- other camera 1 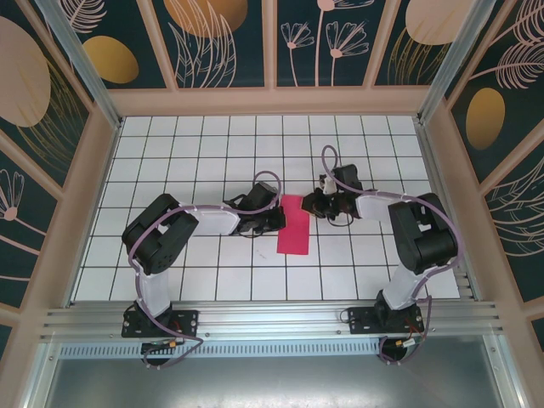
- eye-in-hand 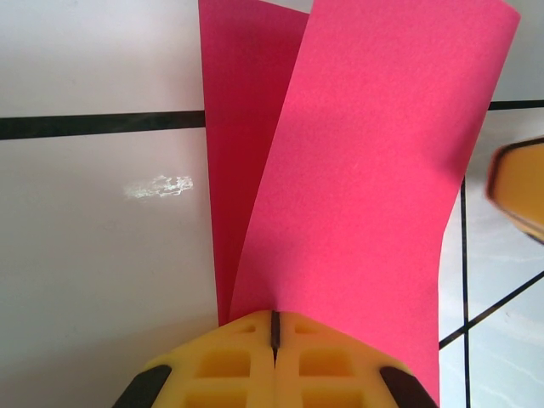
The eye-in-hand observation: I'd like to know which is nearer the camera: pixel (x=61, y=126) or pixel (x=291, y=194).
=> Pixel (x=61, y=126)
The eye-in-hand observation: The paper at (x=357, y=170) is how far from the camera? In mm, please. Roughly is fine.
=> 108 mm
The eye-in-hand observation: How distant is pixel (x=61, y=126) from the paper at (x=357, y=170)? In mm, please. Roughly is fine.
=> 81 mm
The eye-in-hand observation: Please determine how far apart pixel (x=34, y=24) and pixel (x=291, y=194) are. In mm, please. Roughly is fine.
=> 68 mm
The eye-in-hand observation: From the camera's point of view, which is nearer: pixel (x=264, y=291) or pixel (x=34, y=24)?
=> Pixel (x=34, y=24)
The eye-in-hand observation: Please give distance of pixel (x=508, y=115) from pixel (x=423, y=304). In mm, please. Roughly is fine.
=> 104 mm
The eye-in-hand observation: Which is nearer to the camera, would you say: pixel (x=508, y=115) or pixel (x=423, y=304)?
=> Pixel (x=423, y=304)
